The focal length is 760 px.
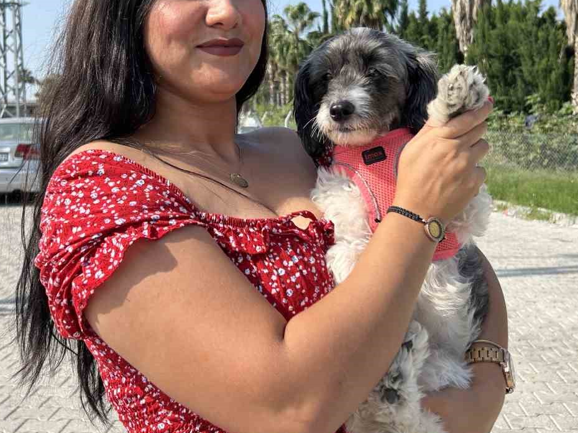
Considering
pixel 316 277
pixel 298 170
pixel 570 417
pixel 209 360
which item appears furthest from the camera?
pixel 570 417

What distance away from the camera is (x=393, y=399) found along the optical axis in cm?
186

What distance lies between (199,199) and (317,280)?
312mm

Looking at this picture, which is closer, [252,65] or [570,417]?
[252,65]

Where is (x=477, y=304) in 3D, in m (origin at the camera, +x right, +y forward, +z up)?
(0.55, 2.24, -0.25)

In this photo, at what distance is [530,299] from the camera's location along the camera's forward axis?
8846 millimetres

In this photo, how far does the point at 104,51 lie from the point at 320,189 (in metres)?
0.79

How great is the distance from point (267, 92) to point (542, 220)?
67.4ft

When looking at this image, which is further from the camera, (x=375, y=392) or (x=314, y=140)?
(x=314, y=140)

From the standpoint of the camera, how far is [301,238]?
166 centimetres

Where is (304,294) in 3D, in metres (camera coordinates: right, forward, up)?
(0.03, 1.53, -0.15)

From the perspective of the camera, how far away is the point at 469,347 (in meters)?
2.14

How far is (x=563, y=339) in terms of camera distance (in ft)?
23.8

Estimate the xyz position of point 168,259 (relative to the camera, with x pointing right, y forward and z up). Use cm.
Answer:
(-22, 136, -8)

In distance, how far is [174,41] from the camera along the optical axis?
166 centimetres

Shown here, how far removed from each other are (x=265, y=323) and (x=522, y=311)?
746cm

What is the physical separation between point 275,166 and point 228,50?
52cm

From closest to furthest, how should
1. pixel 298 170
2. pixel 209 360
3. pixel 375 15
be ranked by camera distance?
1. pixel 209 360
2. pixel 298 170
3. pixel 375 15

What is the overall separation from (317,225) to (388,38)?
4.23 ft

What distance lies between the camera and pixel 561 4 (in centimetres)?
2366

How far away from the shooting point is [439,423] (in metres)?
1.84

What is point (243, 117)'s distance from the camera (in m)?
2.90
